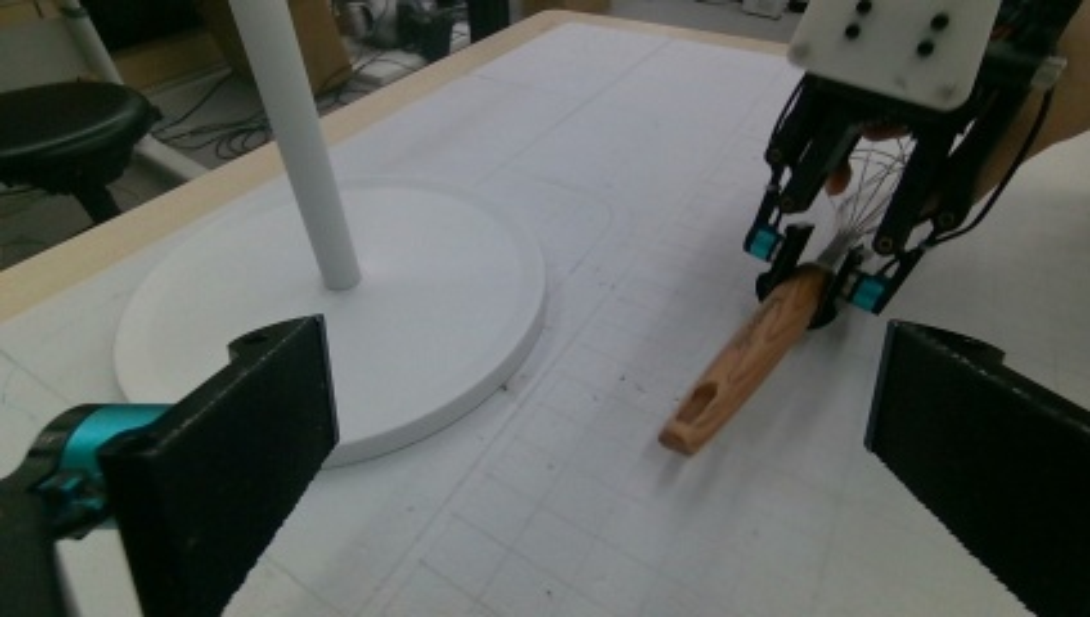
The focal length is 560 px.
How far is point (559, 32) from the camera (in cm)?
64.2
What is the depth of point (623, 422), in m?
0.23
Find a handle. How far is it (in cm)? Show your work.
Pixel: (736, 374)
Edge pixels: (729, 344), (764, 374)
Apparent size = √((764 − 729)² + (374 − 344)²) = 46 px
Real size ≈ 1.8 cm
Depth = focal length × real size / apparent size = 560 × 1.8 / 46 = 21.9 cm
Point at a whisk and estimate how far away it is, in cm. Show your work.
Pixel: (759, 345)
Edge pixels: (776, 287), (814, 314)
Apparent size = √((814 − 776)² + (314 − 287)²) = 47 px
Real size ≈ 2.0 cm
Depth = focal length × real size / apparent size = 560 × 2.0 / 47 = 23.8 cm
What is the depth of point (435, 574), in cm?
18.8
